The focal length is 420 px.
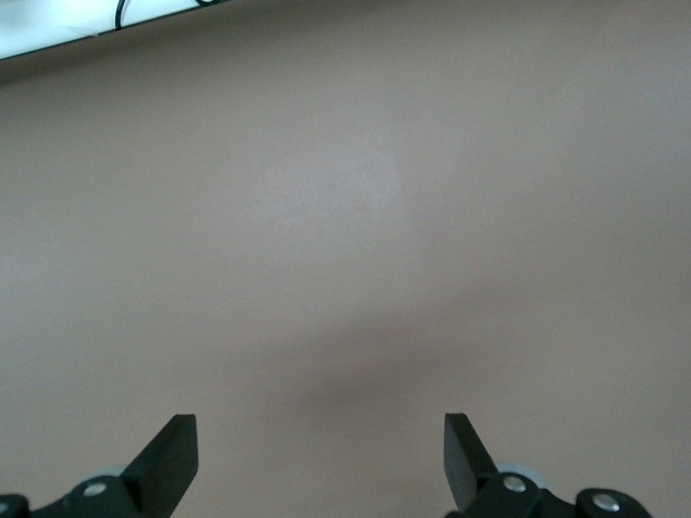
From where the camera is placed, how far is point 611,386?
570mm

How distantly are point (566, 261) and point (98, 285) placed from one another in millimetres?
637

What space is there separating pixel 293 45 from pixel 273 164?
0.520 feet

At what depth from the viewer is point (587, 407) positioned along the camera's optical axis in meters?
0.57

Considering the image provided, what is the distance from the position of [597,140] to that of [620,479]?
46.6cm

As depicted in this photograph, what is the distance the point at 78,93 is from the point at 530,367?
0.71 m

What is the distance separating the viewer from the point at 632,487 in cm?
57.3

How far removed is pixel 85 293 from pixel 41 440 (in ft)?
0.72

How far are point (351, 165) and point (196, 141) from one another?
0.21 m

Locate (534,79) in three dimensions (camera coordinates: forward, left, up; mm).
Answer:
(550, -248, 236)

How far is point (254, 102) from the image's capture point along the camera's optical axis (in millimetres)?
558

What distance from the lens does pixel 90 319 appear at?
578 mm

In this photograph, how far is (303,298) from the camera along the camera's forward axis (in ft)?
1.87

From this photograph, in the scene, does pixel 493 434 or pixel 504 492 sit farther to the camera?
pixel 493 434

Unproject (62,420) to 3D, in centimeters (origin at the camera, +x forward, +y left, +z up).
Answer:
(58.7, 39.7, -22.7)

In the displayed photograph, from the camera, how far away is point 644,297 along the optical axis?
56.3cm

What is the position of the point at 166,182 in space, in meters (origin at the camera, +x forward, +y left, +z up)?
(0.566, 0.240, 0.102)

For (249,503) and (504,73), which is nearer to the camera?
(504,73)

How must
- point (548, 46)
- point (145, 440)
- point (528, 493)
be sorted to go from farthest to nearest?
point (145, 440) > point (548, 46) > point (528, 493)

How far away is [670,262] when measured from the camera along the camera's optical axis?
560 millimetres

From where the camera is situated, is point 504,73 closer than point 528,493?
No

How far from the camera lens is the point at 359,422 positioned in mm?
578

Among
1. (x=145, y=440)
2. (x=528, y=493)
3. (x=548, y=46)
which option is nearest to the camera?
(x=528, y=493)
